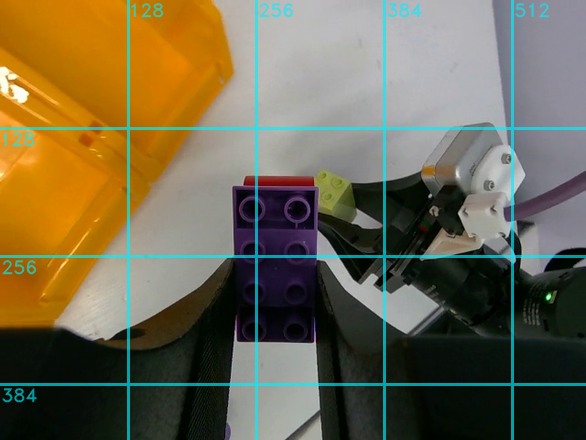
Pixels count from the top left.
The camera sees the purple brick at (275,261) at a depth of 13 centimeters.
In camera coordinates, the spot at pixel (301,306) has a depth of 9 centimeters.
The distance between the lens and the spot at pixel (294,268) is 13 centimeters.
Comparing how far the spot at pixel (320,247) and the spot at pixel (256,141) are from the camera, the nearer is the spot at pixel (256,141).
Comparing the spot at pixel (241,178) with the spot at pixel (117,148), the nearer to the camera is the spot at pixel (117,148).
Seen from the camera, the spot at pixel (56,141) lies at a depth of 25 centimeters.
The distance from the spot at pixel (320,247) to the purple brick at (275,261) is 29 centimeters.
